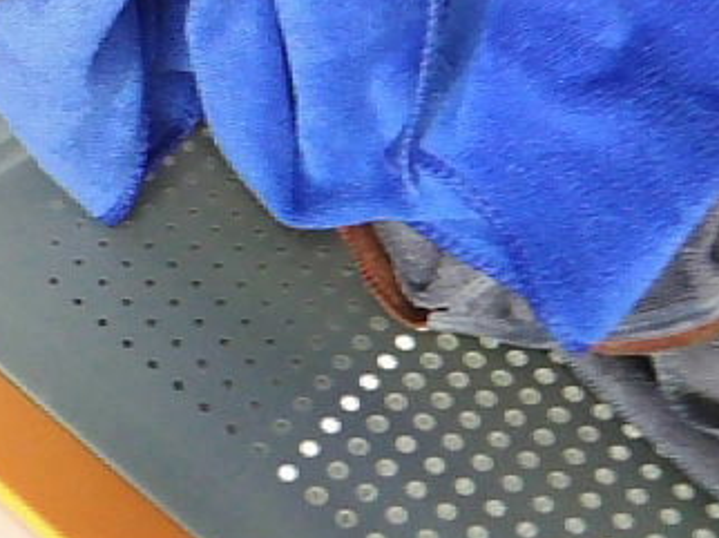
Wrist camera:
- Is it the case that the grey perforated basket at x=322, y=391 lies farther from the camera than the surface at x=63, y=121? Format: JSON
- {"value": true}
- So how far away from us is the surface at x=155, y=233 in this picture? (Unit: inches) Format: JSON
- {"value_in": 14.1}
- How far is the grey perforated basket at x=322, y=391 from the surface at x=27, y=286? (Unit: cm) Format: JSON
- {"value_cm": 9.4}
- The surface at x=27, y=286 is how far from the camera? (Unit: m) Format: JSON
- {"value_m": 0.336}
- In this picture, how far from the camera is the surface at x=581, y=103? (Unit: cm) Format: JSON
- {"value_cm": 27.7}
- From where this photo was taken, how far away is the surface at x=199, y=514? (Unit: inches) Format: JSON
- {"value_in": 12.0}
